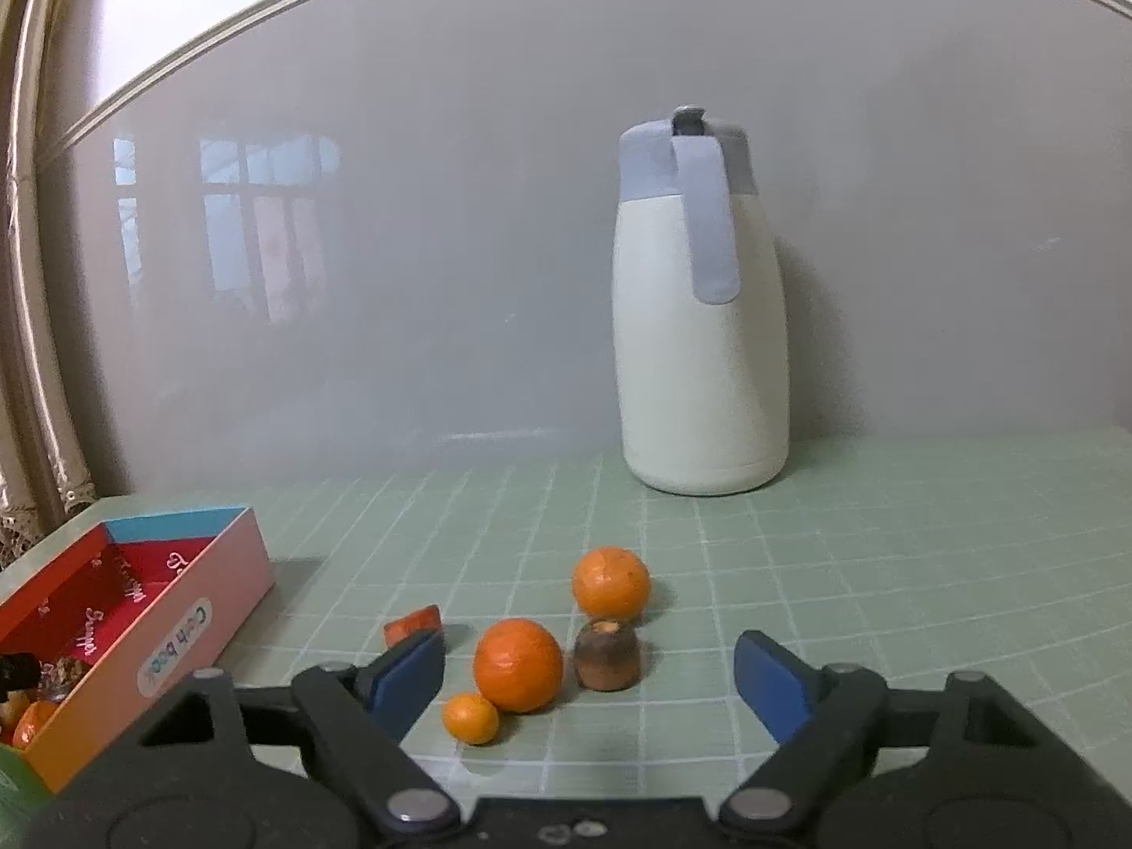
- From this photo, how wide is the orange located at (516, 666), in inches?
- A grasp on the orange located at (516, 666) requires a jaw opening of about 1.4 in.
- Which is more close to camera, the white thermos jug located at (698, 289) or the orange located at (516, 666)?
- Measured from the camera, the closer of the white thermos jug located at (698, 289) and the orange located at (516, 666) is the orange.
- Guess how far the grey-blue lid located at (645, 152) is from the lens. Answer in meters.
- From where the picture was taken, the grey-blue lid located at (645, 152) is about 0.324 m away.
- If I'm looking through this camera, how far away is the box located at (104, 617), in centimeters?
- The depth of the box located at (104, 617) is 30.9 cm.
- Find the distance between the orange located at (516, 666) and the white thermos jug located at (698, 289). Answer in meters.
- Between the orange located at (516, 666) and the white thermos jug located at (698, 289), the distance is 0.216 m.
